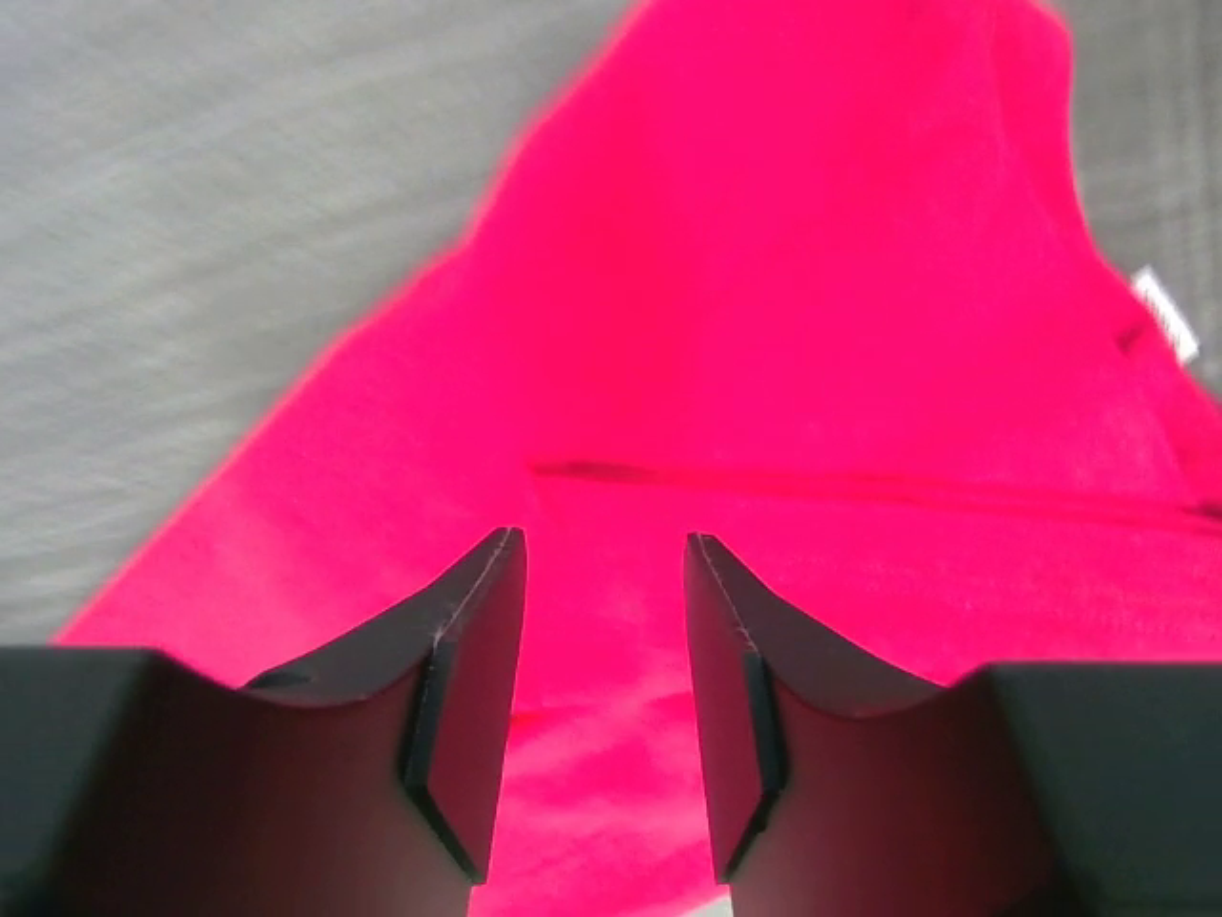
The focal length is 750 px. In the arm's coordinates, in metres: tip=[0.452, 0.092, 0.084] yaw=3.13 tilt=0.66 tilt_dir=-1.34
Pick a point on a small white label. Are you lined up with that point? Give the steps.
Small white label: pixel (1148, 287)
Spot straight below the gripper: (644, 472)
Offset right in the picture ≈ 0.120 m
Offset up in the picture ≈ 0.052 m
Picture right, in the arm's axes = (cos(yaw), sin(yaw)) = (cos(3.13), sin(3.13)) = (-1.000, 0.012)
Picture up, in the arm's axes = (-sin(yaw), cos(yaw)) = (-0.012, -1.000)
Move = offset right × picture right + offset up × picture up = 0.120 × (-1.000, 0.012) + 0.052 × (-0.012, -1.000) = (-0.121, -0.051) m
New position = tip + move = (0.452, 0.092) + (-0.121, -0.051) = (0.331, 0.041) m
Length of the move = √((-0.121)² + (-0.051)²) = 0.131 m
Lined up (within 0.02 m)? 0.131 ≥ 0.02, so no
